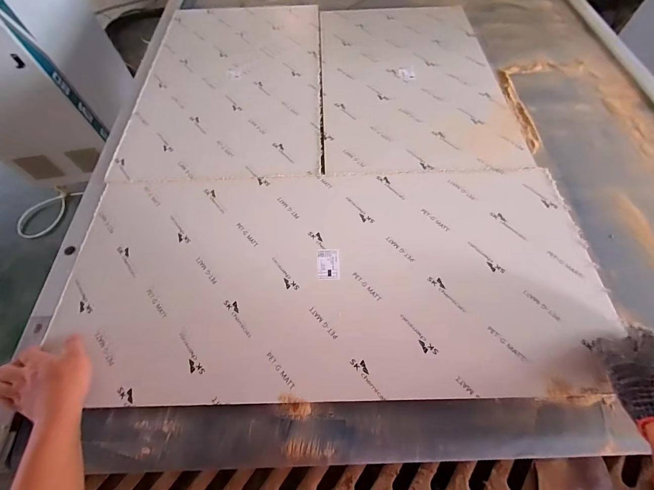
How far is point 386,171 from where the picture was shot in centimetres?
65.6

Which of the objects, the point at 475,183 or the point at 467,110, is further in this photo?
the point at 467,110

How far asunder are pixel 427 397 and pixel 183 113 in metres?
0.825

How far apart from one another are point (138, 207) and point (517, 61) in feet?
3.568

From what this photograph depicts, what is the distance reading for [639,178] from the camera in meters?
0.673

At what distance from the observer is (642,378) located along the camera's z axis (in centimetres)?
37.8

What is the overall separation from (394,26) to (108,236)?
101.2 centimetres

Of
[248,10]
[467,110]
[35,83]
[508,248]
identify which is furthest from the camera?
[35,83]

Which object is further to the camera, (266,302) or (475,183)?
(475,183)

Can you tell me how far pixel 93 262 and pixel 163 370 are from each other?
26.7cm

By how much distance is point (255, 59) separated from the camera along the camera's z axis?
873mm

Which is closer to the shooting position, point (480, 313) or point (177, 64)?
point (480, 313)

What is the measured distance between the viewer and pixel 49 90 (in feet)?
4.576

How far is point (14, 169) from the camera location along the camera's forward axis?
169.5cm

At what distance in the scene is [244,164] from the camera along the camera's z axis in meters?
0.679

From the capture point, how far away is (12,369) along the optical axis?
44.6 cm

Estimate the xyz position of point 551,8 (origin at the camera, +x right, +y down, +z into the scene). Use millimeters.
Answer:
(768, -810, 1029)

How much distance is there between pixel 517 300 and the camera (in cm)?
51.5

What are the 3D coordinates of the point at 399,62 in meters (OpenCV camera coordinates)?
(0.204, -0.516, 0.853)

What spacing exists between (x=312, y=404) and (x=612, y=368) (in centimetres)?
42.3

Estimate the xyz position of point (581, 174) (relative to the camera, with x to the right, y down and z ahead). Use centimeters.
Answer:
(57.5, -16.0, 68.0)

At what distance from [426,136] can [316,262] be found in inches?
16.25

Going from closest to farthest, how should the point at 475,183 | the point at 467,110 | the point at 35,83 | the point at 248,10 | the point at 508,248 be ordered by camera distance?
the point at 508,248 < the point at 475,183 < the point at 467,110 < the point at 248,10 < the point at 35,83
